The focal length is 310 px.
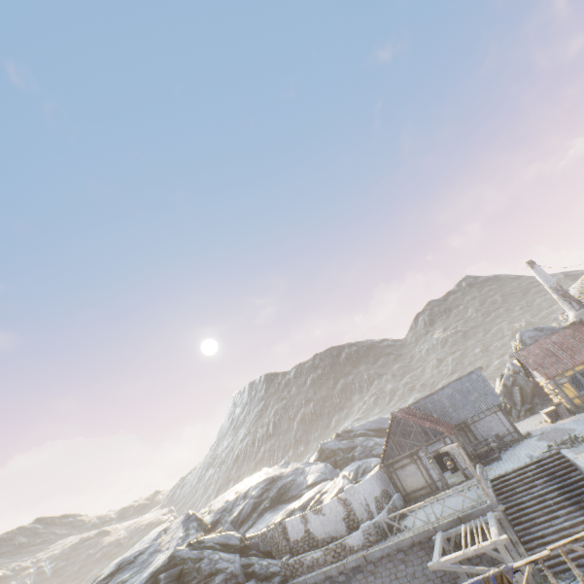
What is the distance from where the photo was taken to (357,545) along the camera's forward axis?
18.4m

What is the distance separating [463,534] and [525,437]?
1384 centimetres

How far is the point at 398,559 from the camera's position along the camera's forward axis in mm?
17031

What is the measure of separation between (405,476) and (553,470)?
30.5 ft

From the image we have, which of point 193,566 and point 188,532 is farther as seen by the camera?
point 188,532

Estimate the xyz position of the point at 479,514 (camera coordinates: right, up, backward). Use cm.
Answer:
(981, -1167, -1584)

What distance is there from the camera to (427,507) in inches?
788

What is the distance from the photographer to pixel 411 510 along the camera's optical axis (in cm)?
2083

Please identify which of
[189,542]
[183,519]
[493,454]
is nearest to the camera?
[189,542]

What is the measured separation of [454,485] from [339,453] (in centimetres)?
2102

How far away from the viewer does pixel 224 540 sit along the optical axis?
2201cm

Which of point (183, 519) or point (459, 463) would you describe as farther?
point (183, 519)

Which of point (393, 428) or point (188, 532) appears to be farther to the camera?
point (188, 532)

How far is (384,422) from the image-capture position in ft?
145

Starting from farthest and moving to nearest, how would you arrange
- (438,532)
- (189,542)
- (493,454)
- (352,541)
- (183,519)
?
(183,519)
(493,454)
(189,542)
(352,541)
(438,532)

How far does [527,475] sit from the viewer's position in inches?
708

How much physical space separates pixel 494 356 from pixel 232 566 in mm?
78968

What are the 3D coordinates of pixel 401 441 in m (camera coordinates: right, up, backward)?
(8.47, -11.58, -23.53)

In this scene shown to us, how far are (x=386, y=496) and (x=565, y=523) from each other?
34.1 feet

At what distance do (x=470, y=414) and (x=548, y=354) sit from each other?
841 centimetres

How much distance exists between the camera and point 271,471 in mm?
36769

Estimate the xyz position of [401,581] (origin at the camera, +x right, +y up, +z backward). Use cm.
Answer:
(605, -1594, -1659)

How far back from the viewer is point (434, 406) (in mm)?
28506
